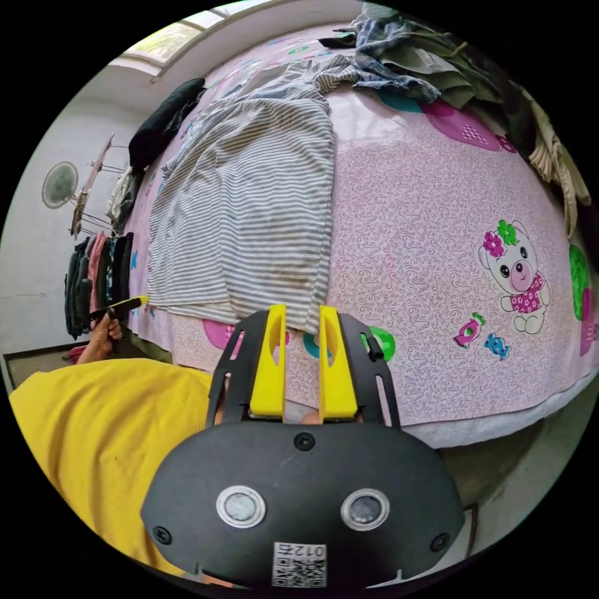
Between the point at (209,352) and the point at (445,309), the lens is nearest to the point at (445,309).
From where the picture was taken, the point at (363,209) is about 17 centimetres away.
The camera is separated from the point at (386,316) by 17 centimetres.
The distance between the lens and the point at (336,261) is 19 centimetres.
